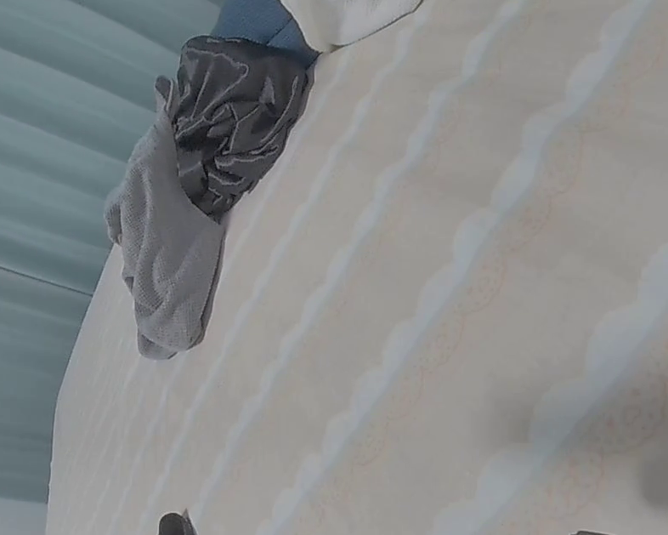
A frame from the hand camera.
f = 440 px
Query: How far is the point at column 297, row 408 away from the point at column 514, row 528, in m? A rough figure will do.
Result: 0.14 meters.
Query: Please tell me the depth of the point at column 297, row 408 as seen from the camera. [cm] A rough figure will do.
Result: 24 centimeters.
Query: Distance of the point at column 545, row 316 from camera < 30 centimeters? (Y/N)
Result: Y.
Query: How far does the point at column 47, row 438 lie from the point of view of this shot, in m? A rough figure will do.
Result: 1.97 meters.
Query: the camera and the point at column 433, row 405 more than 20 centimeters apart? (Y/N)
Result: N.
